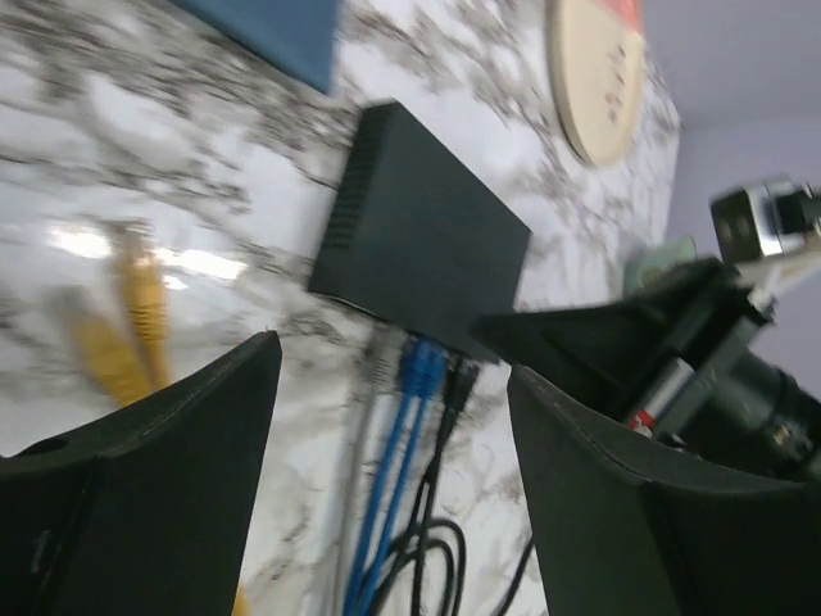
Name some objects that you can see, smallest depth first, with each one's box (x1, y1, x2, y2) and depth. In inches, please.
1. black rectangular box: [308, 103, 530, 361], 10.1 in
2. beige oval object: [546, 0, 645, 166], 17.5 in

